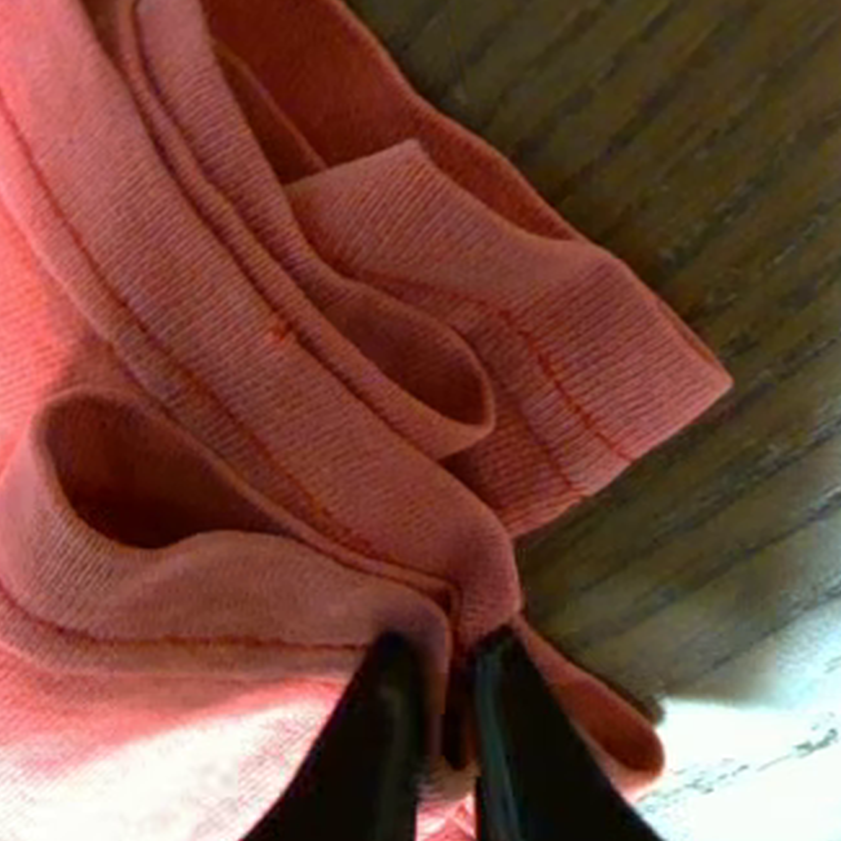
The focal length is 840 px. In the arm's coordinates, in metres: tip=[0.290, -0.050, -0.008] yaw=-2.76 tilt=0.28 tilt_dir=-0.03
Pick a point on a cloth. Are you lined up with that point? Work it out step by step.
Cloth: pixel (138, 358)
Where the gripper would land: (436, 697)
Error right in the picture ≈ -0.025 m
Error up in the picture ≈ 0.041 m
Picture right, in the arm's axes = (cos(yaw), sin(yaw)) = (cos(-2.76), sin(-2.76)) = (-0.928, -0.372)
Picture up, in the arm's axes = (-sin(yaw), cos(yaw)) = (0.372, -0.928)
Move = error right × picture right + error up × picture up = -0.025 × (-0.928, -0.372) + 0.041 × (0.372, -0.928) = (0.038, -0.029) m
Target = tip + move = (0.290, -0.050) + (0.038, -0.029) = (0.328, -0.079) m
Distance to move = √(0.038² + (-0.029)²) = 0.048 m
Lined up (within 0.02 m)? 0.048 ≥ 0.02, so no
